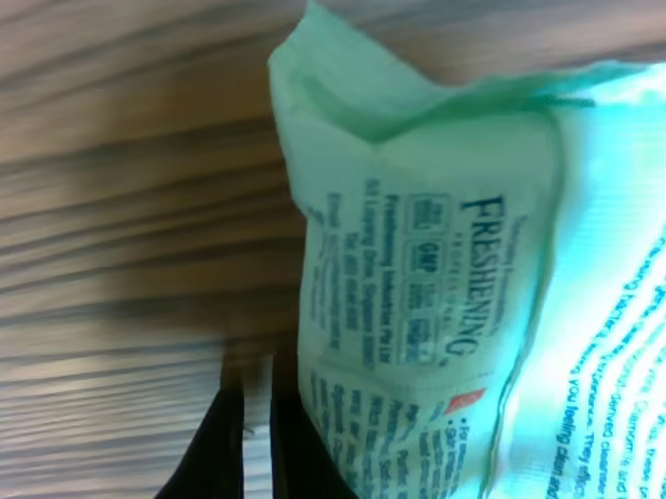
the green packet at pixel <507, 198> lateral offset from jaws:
Right 4cm.
